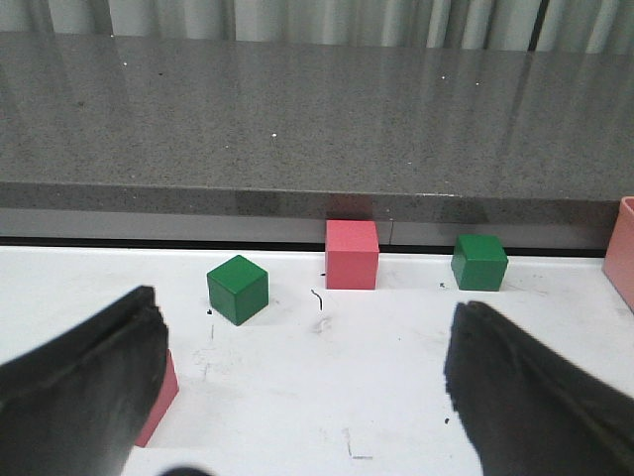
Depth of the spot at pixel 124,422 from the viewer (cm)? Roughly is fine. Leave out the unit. 9
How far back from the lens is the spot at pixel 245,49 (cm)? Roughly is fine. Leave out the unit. 105
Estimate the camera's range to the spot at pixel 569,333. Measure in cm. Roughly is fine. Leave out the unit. 54
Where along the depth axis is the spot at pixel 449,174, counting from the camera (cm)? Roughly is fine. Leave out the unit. 63
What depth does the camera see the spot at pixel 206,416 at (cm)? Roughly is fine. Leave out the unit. 44
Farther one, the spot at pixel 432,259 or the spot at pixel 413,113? spot at pixel 413,113
